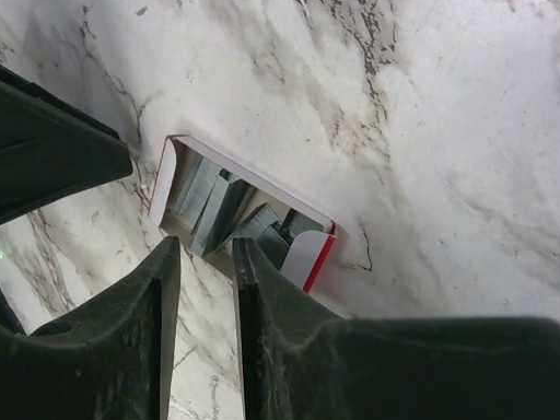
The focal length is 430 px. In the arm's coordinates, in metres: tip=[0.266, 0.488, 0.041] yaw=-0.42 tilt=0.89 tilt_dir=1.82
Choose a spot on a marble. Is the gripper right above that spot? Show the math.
Marble: at (383, 66)
Spot straight below the gripper: (232, 232)
Gap right in the image ~ 0.052 m
Gap up in the image ~ 0.058 m
Image right, in the arm's axes = (cos(yaw), sin(yaw)) = (cos(-0.42), sin(-0.42)) = (0.913, -0.408)
Image up, in the arm's axes = (-sin(yaw), cos(yaw)) = (0.408, 0.913)
Move = gap right * image right + gap up * image up = 0.052 * (0.913, -0.408) + 0.058 * (0.408, 0.913) = (0.071, 0.032) m
Goal = tip + move = (0.266, 0.488) + (0.071, 0.032) = (0.337, 0.520) m
Distance to move = sqrt(0.071**2 + 0.032**2) = 0.078 m
Lined up (within 0.02 m)? 0.078 >= 0.02, so no
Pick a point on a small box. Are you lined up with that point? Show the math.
Small box: at (210, 200)
Spot straight below the gripper: (232, 232)
Gap right in the image ~ -0.008 m
Gap up in the image ~ 0.012 m
Image right, in the arm's axes = (cos(yaw), sin(yaw)) = (cos(-0.42), sin(-0.42)) = (0.913, -0.408)
Image up, in the arm's axes = (-sin(yaw), cos(yaw)) = (0.408, 0.913)
Move = gap right * image right + gap up * image up = -0.008 * (0.913, -0.408) + 0.012 * (0.408, 0.913) = (-0.002, 0.014) m
Goal = tip + move = (0.266, 0.488) + (-0.002, 0.014) = (0.264, 0.502) m
Distance to move = sqrt((-0.002)**2 + 0.014**2) = 0.014 m
Lined up (within 0.02 m)? 0.014 < 0.02, so yes
